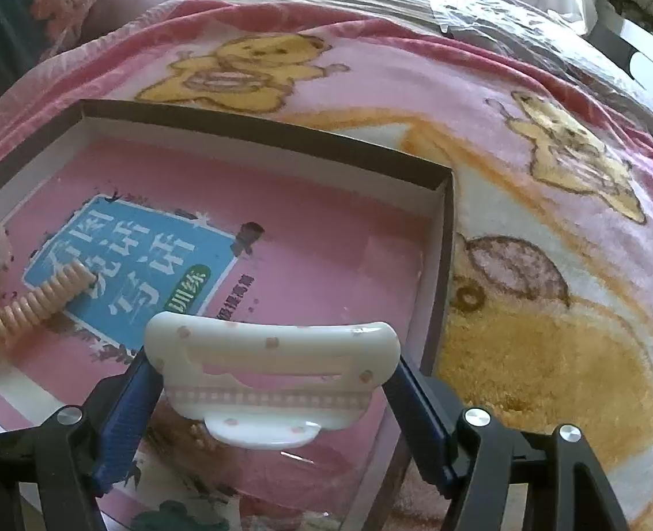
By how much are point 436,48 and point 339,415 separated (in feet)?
1.546

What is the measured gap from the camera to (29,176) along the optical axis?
0.200 meters

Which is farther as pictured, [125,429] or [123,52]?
[123,52]

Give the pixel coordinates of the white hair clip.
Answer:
(274, 364)

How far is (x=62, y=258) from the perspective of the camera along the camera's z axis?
0.551ft

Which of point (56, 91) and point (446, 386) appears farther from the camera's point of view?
point (56, 91)

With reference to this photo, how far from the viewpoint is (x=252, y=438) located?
0.081 metres

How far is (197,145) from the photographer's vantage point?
0.744 ft

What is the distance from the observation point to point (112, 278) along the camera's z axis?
0.164 meters

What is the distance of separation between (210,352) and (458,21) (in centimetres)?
74.9

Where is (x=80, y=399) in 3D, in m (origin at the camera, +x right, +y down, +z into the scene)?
(-0.110, 0.064, 0.125)

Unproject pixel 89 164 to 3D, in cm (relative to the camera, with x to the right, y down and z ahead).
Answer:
(-18.4, -8.0, 22.4)

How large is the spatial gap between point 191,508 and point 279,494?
3.6cm

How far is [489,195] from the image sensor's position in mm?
238

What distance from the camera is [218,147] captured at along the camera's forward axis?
0.223 metres

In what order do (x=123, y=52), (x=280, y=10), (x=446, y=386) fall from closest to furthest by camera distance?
(x=446, y=386)
(x=123, y=52)
(x=280, y=10)

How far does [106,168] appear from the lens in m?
0.222

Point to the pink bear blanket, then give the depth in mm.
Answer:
(565, 245), 216 mm

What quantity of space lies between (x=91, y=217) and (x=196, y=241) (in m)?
0.082
